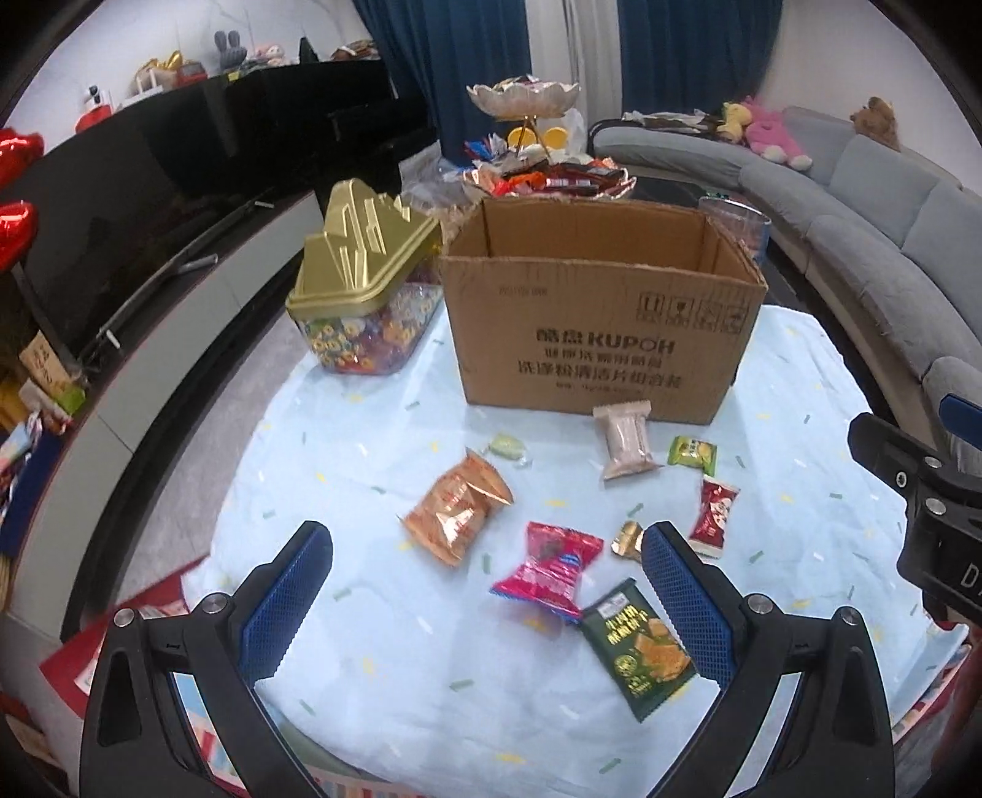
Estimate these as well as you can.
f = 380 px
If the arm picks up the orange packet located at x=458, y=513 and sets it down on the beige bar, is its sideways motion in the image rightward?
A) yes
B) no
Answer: A
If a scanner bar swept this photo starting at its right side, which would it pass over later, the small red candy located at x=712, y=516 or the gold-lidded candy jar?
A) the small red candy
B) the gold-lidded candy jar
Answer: B
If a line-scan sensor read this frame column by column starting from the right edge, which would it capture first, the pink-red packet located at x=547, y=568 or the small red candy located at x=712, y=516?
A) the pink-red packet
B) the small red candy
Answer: B
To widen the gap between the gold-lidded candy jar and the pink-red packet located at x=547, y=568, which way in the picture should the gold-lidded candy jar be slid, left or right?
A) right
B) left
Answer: B
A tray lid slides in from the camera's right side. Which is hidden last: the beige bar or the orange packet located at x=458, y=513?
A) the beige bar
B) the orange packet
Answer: B
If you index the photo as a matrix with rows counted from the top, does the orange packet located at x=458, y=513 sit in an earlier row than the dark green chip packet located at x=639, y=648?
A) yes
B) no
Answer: A
